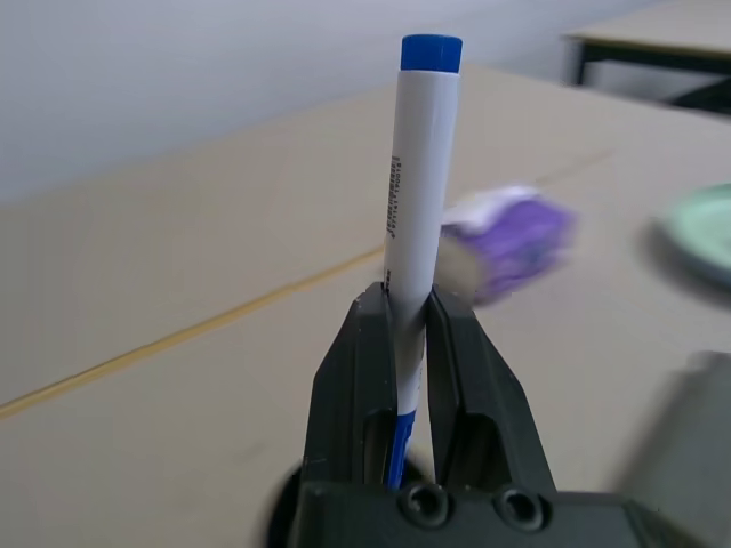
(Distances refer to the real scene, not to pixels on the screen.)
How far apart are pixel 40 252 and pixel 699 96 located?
5.903 ft

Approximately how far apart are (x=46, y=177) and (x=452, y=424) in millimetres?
1007

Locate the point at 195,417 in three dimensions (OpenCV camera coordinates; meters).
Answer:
(-0.150, 0.125, 0.401)

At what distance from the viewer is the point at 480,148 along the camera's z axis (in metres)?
0.748

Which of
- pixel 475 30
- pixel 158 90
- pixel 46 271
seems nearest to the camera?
pixel 46 271

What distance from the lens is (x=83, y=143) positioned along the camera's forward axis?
0.856m

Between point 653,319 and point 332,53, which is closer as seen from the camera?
point 653,319

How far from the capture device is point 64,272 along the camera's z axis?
24.55 inches

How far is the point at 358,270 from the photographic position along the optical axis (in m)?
0.534

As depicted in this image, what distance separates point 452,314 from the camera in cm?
11.3

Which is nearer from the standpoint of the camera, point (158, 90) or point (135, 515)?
point (135, 515)

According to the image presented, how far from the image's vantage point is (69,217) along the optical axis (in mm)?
759

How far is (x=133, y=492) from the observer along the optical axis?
0.354m

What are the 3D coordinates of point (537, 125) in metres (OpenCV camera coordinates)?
(0.308, -0.270, 0.797)

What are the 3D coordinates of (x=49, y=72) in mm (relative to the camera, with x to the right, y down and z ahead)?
(-553, -360, 789)

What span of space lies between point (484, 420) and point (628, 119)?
85.9 cm

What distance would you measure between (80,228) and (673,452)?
80.6 centimetres

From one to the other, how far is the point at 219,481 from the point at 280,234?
34.8cm

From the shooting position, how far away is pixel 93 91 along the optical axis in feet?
2.725

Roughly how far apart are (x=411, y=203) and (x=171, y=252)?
577mm

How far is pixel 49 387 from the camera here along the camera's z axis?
0.455 meters

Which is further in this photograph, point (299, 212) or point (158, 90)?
point (158, 90)

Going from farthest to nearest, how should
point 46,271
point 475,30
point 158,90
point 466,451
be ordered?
point 475,30 > point 158,90 > point 46,271 > point 466,451
